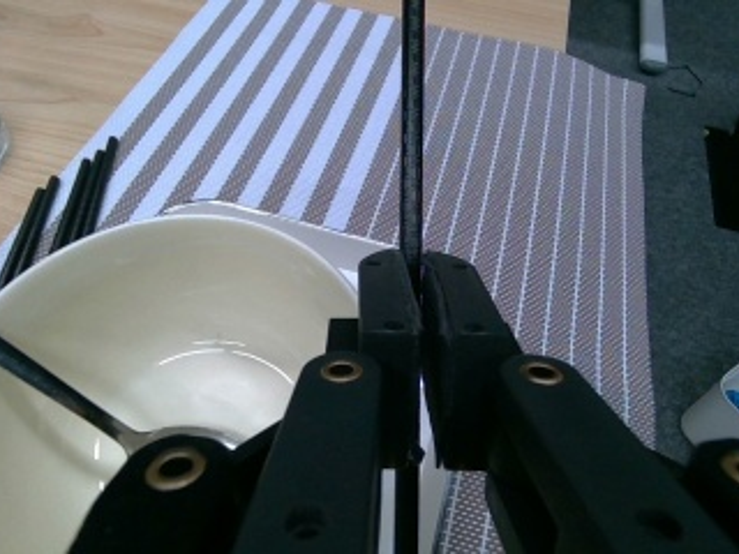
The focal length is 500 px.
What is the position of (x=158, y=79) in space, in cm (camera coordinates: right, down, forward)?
(-12.7, -11.9, 30.0)

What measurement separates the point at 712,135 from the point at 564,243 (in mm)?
1253

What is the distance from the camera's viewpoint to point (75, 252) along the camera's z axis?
154 mm

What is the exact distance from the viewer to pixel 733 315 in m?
0.957

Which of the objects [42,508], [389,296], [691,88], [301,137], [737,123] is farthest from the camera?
[691,88]

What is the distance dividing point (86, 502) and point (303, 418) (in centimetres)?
14.6

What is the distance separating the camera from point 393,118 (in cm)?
29.1

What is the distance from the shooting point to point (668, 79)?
4.364ft

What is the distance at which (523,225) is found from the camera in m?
0.253

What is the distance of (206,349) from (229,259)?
4.5 cm

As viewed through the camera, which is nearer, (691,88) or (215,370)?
(215,370)

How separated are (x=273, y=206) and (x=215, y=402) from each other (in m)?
0.104

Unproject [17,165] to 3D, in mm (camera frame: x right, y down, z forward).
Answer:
(-185, -59, 262)

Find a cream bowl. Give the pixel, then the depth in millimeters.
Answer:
(31, 301), 149 millimeters

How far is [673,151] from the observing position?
3.890ft

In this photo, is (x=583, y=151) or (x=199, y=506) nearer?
(x=199, y=506)

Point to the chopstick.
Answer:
(412, 139)

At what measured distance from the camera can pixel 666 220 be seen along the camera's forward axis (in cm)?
107.1

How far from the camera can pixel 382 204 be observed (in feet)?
0.840
